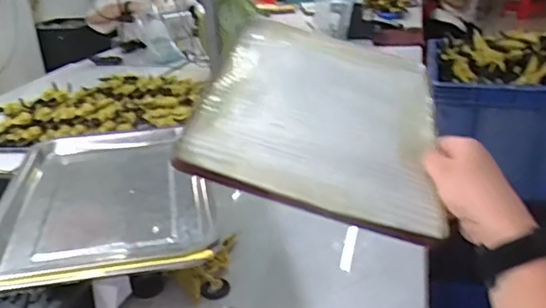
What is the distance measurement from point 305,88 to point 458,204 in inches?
8.03

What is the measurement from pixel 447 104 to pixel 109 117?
27.09 inches

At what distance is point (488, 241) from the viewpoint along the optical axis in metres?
0.406

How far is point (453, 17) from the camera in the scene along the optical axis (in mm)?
2723

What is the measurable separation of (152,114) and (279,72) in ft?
1.781

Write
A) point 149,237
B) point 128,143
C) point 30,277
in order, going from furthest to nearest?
1. point 128,143
2. point 149,237
3. point 30,277

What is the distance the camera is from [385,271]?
671 mm

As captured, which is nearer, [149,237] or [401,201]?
[401,201]

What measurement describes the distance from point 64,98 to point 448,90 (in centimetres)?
82.6

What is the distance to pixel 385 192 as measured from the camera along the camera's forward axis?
458mm

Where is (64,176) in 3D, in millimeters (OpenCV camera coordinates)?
(-299, 33, 735)

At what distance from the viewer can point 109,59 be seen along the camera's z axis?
5.849 feet

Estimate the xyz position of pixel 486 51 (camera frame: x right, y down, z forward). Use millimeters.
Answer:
(436, -210, 1047)

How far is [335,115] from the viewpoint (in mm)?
519

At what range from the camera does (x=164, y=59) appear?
1.756 metres

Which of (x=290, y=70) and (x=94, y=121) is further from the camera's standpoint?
(x=94, y=121)

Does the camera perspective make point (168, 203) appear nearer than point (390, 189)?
No

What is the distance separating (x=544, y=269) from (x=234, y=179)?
0.793 ft

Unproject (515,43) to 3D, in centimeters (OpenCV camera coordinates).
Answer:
(49.5, -22.6, 104.8)

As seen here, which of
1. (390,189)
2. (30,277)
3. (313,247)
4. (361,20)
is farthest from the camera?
(361,20)

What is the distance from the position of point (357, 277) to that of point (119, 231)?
1.003 feet

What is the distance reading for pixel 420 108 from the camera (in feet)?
1.789

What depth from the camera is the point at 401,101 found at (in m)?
0.548
